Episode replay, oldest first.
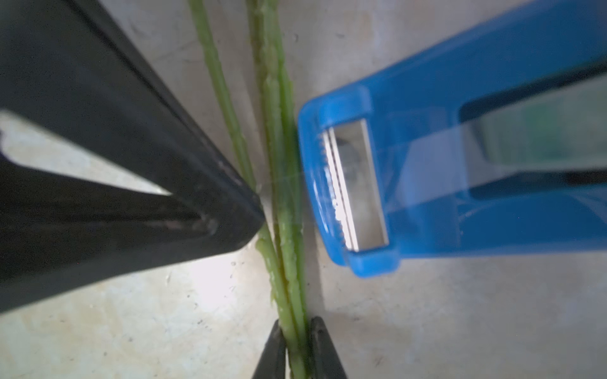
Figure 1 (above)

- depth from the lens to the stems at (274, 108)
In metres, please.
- 0.078m.
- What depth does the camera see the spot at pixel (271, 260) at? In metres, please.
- 0.087m.
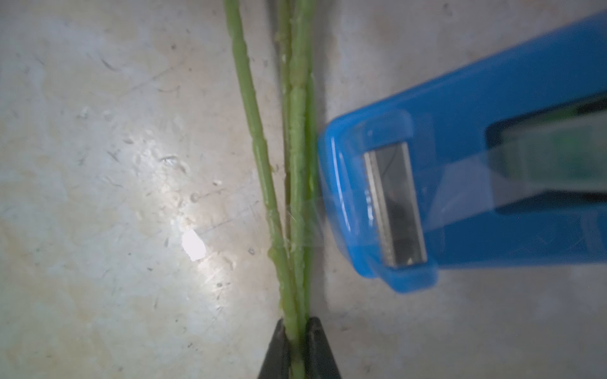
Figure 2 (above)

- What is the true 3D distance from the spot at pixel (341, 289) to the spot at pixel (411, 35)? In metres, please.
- 0.094m.
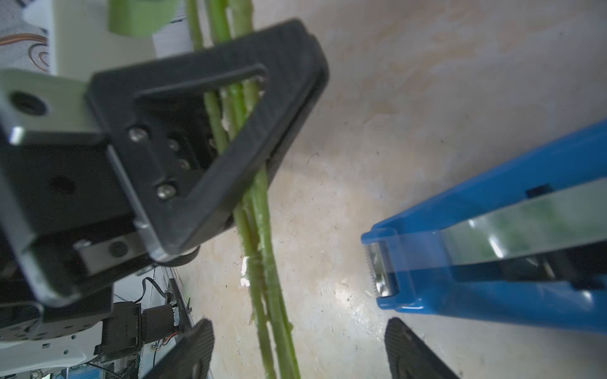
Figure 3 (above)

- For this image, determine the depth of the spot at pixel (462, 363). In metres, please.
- 0.113m.
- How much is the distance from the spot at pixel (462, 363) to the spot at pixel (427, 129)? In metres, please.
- 0.124m.
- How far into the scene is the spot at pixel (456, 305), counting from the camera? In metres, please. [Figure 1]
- 0.089m.
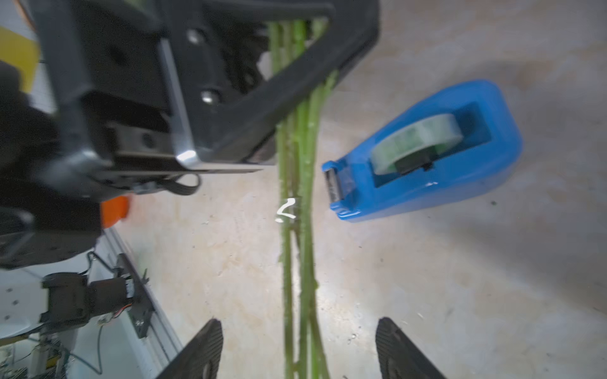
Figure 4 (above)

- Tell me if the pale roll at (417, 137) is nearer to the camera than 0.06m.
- No.
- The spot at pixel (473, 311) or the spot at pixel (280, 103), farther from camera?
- The spot at pixel (473, 311).
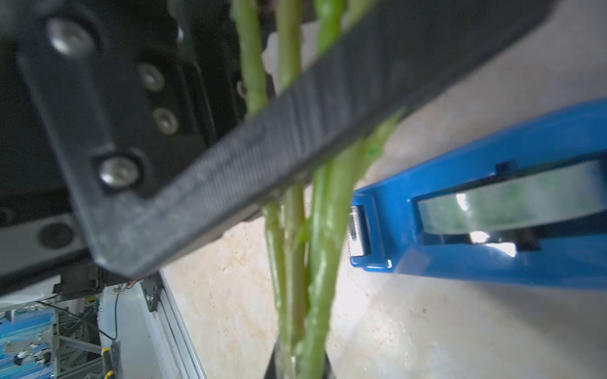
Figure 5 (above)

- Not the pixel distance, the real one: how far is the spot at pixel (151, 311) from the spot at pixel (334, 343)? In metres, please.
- 0.410m.
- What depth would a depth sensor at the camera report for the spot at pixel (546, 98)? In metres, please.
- 0.097m.
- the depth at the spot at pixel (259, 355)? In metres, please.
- 0.220m.
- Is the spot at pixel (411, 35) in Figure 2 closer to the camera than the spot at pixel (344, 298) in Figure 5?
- Yes.
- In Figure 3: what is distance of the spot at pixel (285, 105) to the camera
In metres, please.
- 0.062m.
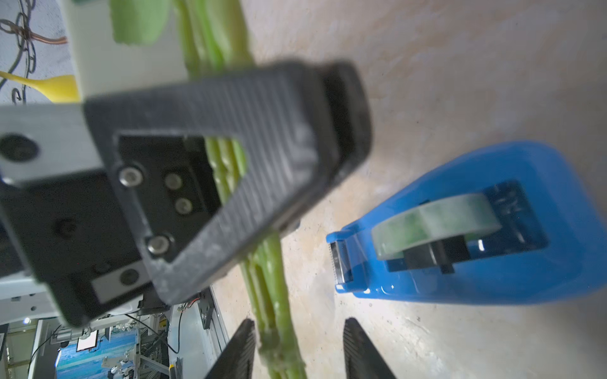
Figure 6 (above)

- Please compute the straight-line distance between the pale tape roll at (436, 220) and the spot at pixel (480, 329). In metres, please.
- 0.079m.
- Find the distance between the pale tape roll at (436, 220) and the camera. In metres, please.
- 0.079m.
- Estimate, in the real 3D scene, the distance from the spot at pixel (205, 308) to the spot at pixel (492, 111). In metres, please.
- 0.562m.
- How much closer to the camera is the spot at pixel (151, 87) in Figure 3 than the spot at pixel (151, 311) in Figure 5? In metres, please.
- 0.340m.
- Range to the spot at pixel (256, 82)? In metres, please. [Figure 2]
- 0.079m.
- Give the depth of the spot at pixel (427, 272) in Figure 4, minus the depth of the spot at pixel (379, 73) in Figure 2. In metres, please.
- 0.079m.
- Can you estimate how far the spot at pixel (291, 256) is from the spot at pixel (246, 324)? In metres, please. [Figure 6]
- 0.164m.
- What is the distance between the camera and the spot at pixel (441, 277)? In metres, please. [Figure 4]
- 0.152m.
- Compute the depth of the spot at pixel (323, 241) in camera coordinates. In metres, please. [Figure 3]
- 0.189m.
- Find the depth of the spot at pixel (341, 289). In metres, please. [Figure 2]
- 0.091m.
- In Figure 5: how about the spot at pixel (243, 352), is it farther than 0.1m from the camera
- Yes.
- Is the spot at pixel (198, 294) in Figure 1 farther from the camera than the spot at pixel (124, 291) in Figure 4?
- No.
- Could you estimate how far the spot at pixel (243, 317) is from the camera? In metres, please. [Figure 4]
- 0.265m.
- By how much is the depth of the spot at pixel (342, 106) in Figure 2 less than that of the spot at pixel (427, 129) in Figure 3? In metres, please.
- 0.053m.
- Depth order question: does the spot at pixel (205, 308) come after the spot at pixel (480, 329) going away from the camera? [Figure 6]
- Yes.
